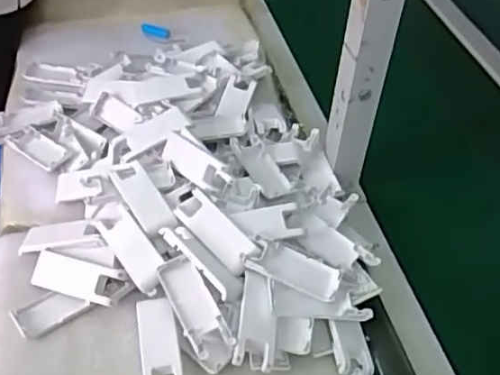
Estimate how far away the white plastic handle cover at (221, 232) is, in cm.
63.2
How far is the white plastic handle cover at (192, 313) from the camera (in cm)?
58.6
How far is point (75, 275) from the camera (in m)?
0.63
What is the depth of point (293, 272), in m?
0.60
